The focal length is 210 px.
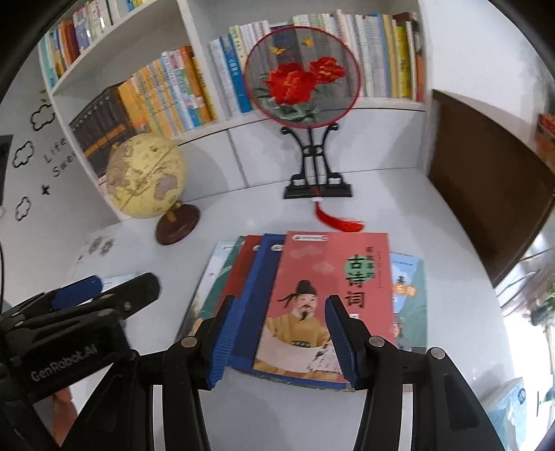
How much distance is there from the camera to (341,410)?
200 millimetres

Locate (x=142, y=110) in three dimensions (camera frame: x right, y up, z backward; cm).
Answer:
(-36.1, 35.5, -38.9)

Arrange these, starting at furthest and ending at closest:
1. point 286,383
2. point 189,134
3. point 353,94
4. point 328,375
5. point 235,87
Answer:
point 189,134 → point 235,87 → point 353,94 → point 286,383 → point 328,375

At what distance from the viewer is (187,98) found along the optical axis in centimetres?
39.0

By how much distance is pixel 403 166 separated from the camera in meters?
0.483

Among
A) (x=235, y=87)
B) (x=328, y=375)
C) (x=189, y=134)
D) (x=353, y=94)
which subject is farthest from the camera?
(x=189, y=134)

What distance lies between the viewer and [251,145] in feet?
1.519

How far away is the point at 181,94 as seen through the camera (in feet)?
1.245

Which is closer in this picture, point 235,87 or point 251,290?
point 251,290

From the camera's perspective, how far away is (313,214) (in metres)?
0.435

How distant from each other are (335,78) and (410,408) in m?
0.504

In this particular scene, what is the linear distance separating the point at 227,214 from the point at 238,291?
235 mm

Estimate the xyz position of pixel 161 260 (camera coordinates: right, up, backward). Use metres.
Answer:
(-0.276, -0.035, -0.442)

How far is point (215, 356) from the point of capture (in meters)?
0.074

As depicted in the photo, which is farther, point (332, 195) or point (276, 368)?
point (332, 195)

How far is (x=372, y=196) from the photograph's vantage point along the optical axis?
43.8 centimetres

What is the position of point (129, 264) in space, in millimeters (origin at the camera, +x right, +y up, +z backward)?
(-396, -49, -461)

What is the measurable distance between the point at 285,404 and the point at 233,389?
0.075 meters

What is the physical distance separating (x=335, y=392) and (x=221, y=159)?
1.737 ft

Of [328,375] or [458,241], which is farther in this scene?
[458,241]

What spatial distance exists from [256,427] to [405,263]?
32.9 cm

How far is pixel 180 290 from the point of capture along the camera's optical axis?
37.7 centimetres

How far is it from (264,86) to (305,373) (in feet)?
1.471
